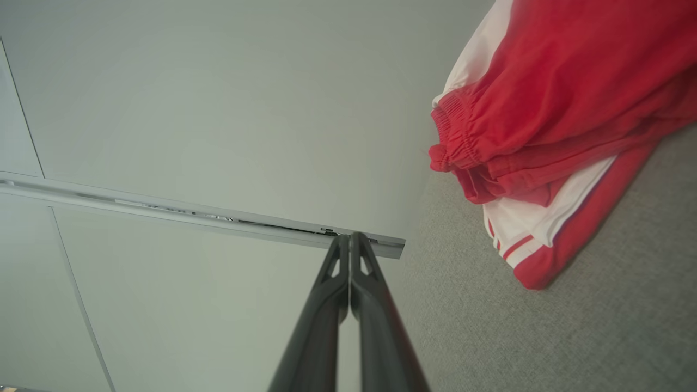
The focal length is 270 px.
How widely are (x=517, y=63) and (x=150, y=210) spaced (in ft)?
2.646

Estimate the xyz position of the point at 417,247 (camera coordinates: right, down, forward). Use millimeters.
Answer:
(99, 42, 381)

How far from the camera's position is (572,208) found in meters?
0.154

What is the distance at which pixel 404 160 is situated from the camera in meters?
0.665

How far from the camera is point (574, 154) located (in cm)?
15.2

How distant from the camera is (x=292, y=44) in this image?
0.553 m

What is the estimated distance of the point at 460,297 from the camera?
247 millimetres

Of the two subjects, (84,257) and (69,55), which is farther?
(84,257)

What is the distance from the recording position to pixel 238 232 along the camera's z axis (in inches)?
28.97

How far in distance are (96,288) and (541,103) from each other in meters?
1.118

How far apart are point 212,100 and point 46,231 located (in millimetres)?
591

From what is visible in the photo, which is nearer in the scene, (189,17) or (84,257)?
(189,17)

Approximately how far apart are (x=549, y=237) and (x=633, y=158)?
5.7 centimetres

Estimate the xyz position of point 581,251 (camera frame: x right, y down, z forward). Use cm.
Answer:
(13.5, 1.9, 15.2)

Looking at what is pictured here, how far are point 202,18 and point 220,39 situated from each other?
4.5 centimetres

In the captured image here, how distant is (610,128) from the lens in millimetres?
134

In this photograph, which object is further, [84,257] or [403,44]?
[84,257]

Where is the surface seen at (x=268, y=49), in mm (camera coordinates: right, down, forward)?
(-167, -355, 556)

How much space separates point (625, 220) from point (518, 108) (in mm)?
87

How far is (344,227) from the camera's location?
0.739 m

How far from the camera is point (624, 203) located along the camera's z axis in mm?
133
